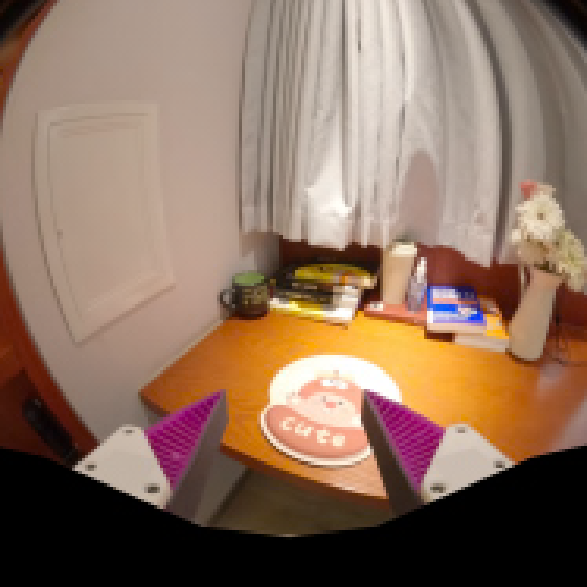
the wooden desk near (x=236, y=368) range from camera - 519 mm.
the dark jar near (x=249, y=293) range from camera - 647 mm.
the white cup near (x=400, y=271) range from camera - 632 mm.
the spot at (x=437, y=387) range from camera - 442 mm.
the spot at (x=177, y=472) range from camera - 75 mm.
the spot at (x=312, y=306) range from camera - 689 mm.
